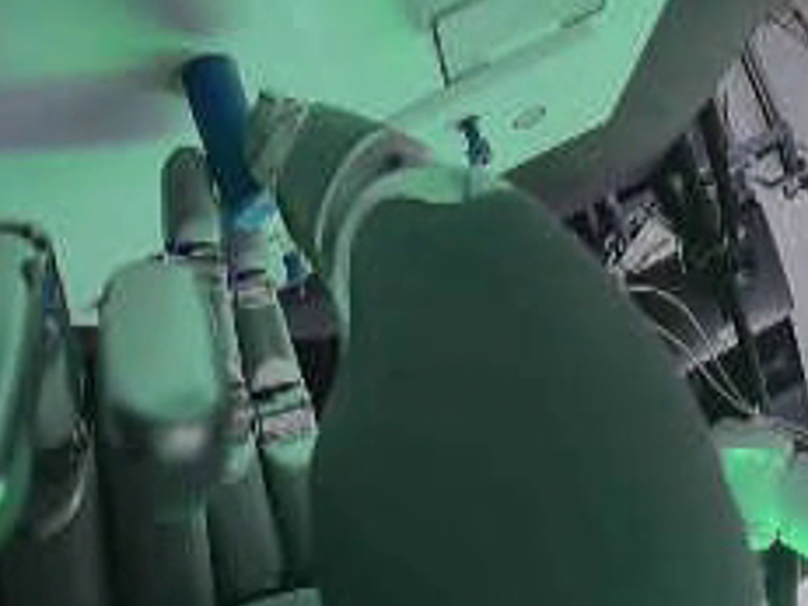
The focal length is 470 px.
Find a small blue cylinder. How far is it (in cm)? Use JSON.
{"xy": [211, 82], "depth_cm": 11.8}
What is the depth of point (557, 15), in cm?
14.9
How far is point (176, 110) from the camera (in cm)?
13.9
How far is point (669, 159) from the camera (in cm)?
61.0
